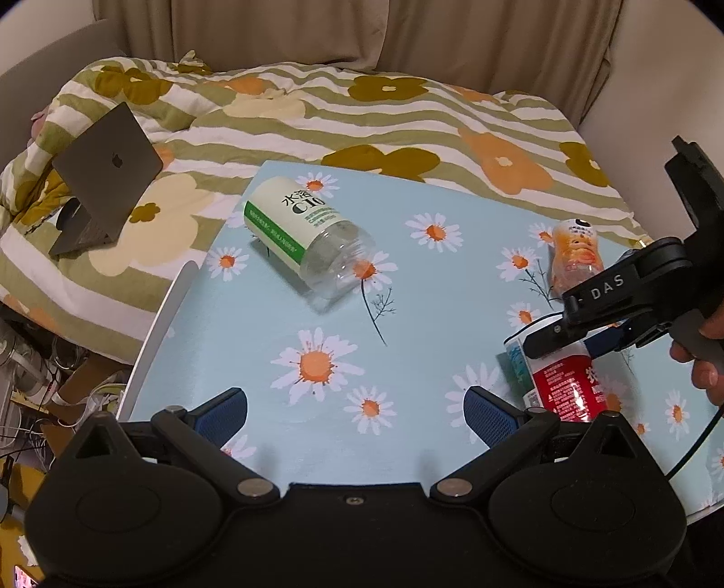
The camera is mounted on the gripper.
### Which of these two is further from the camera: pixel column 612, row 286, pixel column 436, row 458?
pixel column 436, row 458

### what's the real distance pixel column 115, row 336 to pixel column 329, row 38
around 1221mm

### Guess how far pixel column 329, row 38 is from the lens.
around 957mm

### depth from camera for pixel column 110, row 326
around 523mm

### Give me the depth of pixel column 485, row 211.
around 368mm

